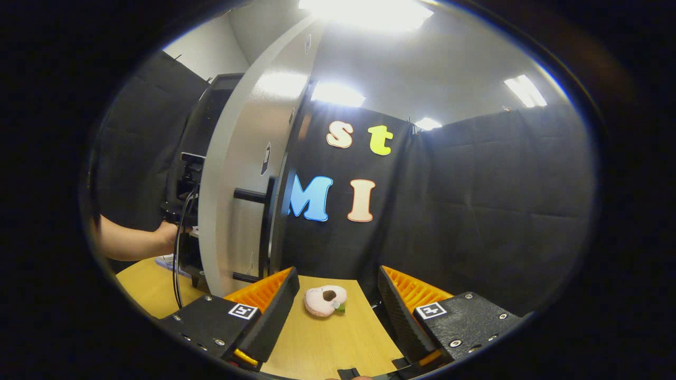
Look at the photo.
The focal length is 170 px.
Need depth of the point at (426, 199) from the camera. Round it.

Its depth is about 87 cm.

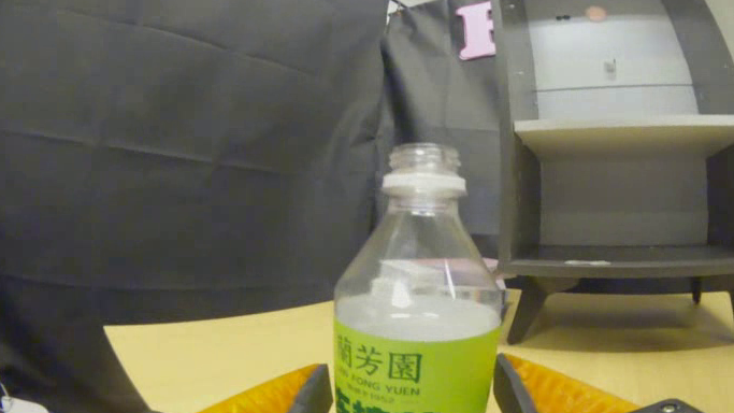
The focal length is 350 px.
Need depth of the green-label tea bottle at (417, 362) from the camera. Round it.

Its depth is about 10 cm.

